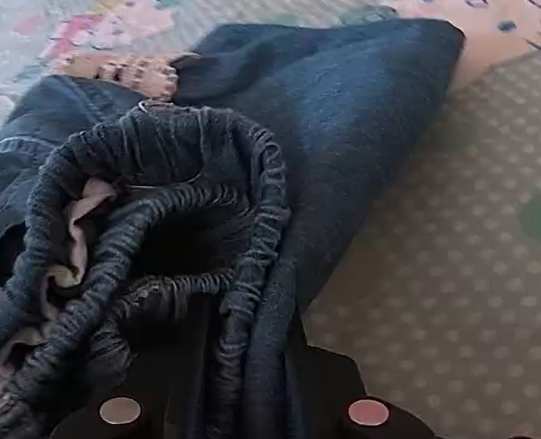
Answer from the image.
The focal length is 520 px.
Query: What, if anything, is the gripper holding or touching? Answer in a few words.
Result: Gathered blue denim fabric
Query: please estimate depth for the gathered elastic waistband at (162,213)
Result: Roughly 0.120 m from the viewpoint.
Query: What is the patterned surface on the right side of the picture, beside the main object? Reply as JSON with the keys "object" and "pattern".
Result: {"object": "a covered flat surface, perhaps a cloth or sheet", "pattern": "pale dots on a greyish background"}
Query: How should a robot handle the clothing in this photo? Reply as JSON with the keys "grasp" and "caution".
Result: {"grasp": "pinch a fold of the fabric firmly between the fingers", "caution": "lift slowly, as the cloth is soft and can bunch up or catch"}
